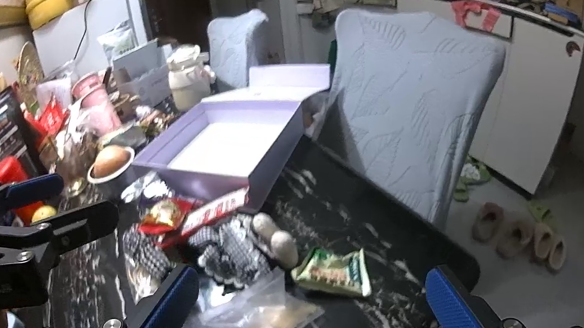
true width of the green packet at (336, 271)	4 centimetres
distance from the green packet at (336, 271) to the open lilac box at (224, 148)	32 centimetres
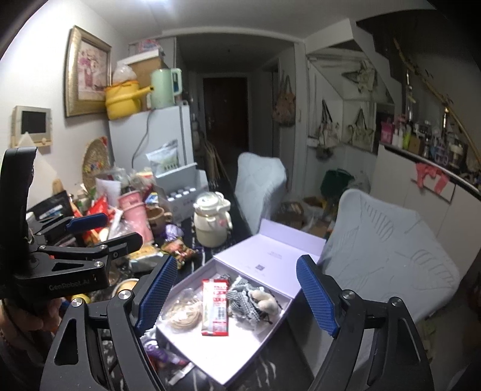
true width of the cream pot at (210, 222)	11 centimetres
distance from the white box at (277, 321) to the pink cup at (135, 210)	49 centimetres
